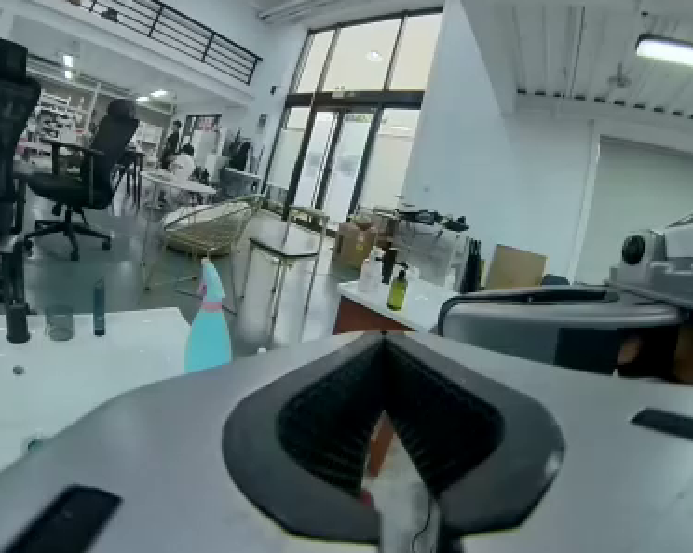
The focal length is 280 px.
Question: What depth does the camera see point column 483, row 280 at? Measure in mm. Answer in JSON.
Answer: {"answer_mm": 3096}

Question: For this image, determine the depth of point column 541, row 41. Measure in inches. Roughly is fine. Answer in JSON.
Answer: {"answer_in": 57}

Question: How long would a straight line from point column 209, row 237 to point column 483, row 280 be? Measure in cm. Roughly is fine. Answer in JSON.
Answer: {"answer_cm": 285}

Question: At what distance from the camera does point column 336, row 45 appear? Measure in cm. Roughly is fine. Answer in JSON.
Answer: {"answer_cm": 412}

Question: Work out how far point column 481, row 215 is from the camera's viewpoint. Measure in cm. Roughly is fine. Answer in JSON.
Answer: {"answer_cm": 299}

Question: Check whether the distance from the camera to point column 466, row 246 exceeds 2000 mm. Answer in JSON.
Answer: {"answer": true}

